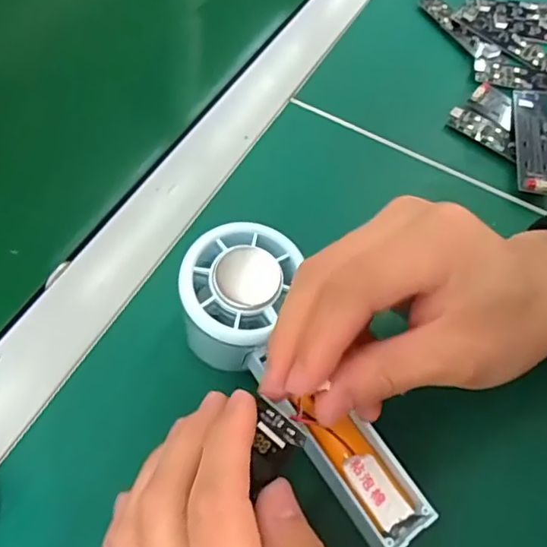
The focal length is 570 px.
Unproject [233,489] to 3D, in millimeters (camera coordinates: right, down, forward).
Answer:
(-12, 67, 181)

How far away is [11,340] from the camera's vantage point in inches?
11.28

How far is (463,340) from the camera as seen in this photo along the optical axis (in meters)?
0.212

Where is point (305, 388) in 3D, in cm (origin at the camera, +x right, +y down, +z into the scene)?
(1.2, 4.1, 20.6)

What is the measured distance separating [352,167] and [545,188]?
0.122 m

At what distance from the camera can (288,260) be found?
0.258 m

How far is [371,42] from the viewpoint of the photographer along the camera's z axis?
1.447 feet

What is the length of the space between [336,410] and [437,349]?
0.044m

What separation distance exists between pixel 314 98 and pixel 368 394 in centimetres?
24.8

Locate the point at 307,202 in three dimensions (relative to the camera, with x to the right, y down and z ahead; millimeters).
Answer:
(21, -45, 352)

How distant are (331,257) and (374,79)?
251 mm

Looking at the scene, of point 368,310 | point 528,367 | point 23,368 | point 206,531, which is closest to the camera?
point 206,531

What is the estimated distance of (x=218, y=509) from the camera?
0.175 m

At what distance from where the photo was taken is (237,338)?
240 millimetres

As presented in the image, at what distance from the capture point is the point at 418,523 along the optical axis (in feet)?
0.765

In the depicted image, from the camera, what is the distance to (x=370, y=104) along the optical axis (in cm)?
39.5

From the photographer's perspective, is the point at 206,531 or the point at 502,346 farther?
the point at 502,346

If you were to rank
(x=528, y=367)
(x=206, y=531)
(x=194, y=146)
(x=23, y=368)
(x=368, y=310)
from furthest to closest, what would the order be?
(x=194, y=146)
(x=23, y=368)
(x=528, y=367)
(x=368, y=310)
(x=206, y=531)

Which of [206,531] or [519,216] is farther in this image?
[519,216]

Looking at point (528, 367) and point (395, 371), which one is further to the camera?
point (528, 367)

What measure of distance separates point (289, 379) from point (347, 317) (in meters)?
0.032

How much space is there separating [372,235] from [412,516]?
116 mm

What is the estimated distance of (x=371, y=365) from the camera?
0.213 metres
